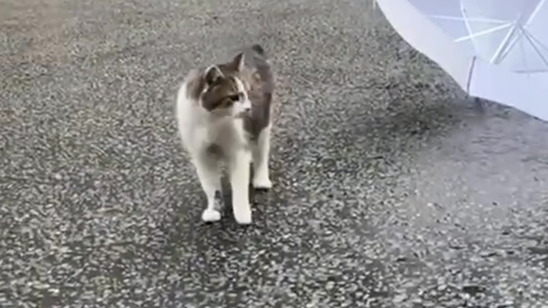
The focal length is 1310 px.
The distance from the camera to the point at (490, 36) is 2.96 m.
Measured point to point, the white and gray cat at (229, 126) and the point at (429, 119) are 0.70 m apart.
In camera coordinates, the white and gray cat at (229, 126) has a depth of 2.49 m.
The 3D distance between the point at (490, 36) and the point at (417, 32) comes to 0.17 m.
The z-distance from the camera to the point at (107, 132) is 3.04 m.
